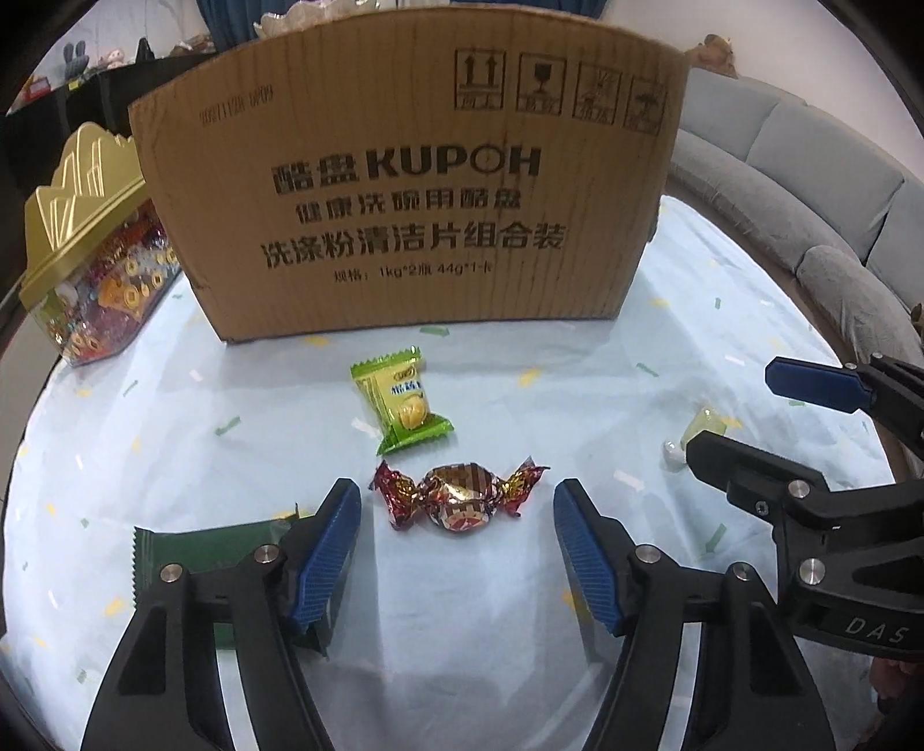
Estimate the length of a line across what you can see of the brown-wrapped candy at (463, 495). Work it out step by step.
Actual span ≈ 5.1 cm
Edge pixels: (383, 497), (528, 494)
Span in the image = √((528 - 383)² + (497 - 494)²) = 145 px
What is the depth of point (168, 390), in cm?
15.6
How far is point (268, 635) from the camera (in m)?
0.049
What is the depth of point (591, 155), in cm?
10.7
